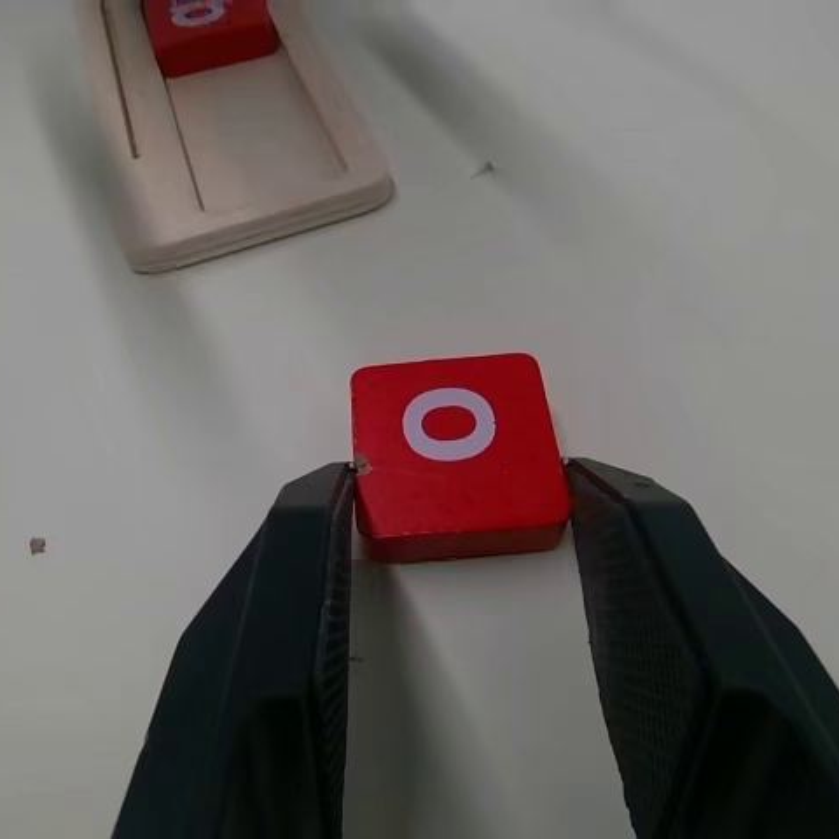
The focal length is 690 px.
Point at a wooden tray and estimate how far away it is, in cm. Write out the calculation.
Position in the image: (250, 152)
Edges: (108, 138), (343, 93)
Apparent size = sqrt((343 - 108)^2 + (138 - 93)^2) = 239 px
Physical size: about 5.7 cm
Distance from the camera = focal length * physical size / apparent size = 690 * 5.7 / 239 = 16.5 cm
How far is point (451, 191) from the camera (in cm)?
15.8
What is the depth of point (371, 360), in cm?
13.2
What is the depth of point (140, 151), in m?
0.16
